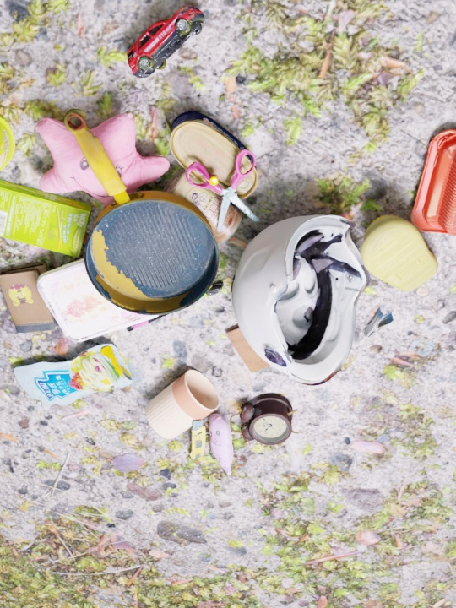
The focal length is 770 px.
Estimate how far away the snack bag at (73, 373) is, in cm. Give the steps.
Opposite edges: (22, 389), (125, 361)
Real size ≈ 18.8 cm
Size in the image = √((125 - 22)² + (389 - 361)²) = 107 px
Depth = focal length × real size / size in the image = 770 × 18.8 / 107 = 135.3 cm
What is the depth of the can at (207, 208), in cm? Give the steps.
Opposite edges: (174, 172), (235, 233)
Real size ≈ 12.7 cm
Size in the image = √((235 - 174)² + (233 - 172)²) = 86 px
Depth = focal length × real size / size in the image = 770 × 12.7 / 86 = 113.7 cm
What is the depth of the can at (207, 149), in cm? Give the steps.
Opposite edges: (170, 130), (256, 174)
Real size ≈ 13.9 cm
Size in the image = √((256 - 170)² + (174 - 130)²) = 97 px
Depth = focal length × real size / size in the image = 770 × 13.9 / 97 = 110.3 cm
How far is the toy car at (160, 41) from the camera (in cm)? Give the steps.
Opposite edges: (132, 72), (198, 7)
Real size ≈ 12.2 cm
Size in the image = √((198 - 132)² + (72 - 7)²) = 93 px
Depth = focal length × real size / size in the image = 770 × 12.2 / 93 = 101.0 cm
